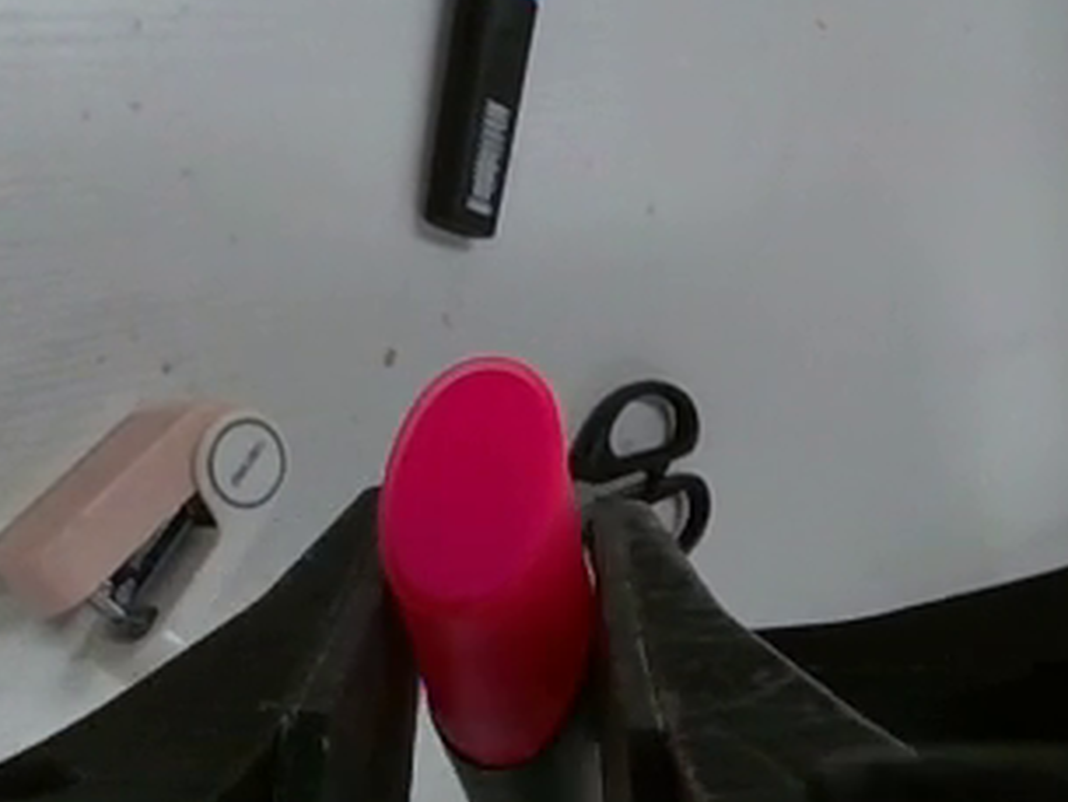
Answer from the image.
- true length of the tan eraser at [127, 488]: 60 millimetres
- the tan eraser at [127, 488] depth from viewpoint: 299 millimetres
